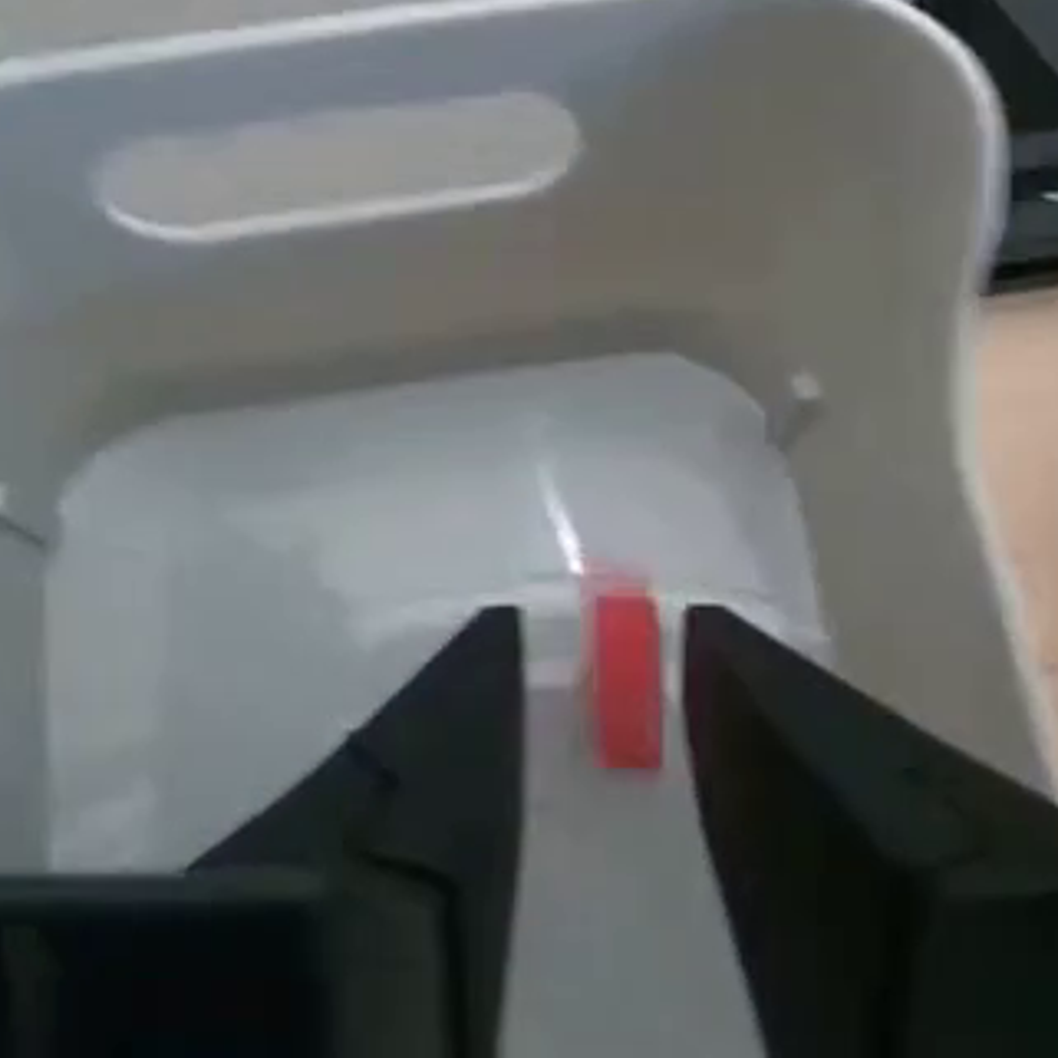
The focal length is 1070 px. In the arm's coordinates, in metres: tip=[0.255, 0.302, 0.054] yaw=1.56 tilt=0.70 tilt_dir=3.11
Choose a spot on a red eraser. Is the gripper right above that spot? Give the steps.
Red eraser: at (621, 608)
Where the gripper would land: (574, 725)
Gap right in the image ≈ 0.007 m
Gap up in the image ≈ 0.016 m
Image right, in the arm's axes = (cos(yaw), sin(yaw)) = (cos(1.56), sin(1.56)) = (0.011, 1.000)
Image up, in the arm's axes = (-sin(yaw), cos(yaw)) = (-1.000, 0.011)
Move = gap right · image right + gap up · image up = 0.007 · (0.011, 1.000) + 0.016 · (-1.000, 0.011) = (-0.016, 0.007) m
Target = tip + move = (0.255, 0.302) + (-0.016, 0.007) = (0.239, 0.309) m
Length of the move = √((-0.016)² + 0.007²) = 0.017 m
Lined up (within 0.02 m)? 0.017 < 0.02, so yes
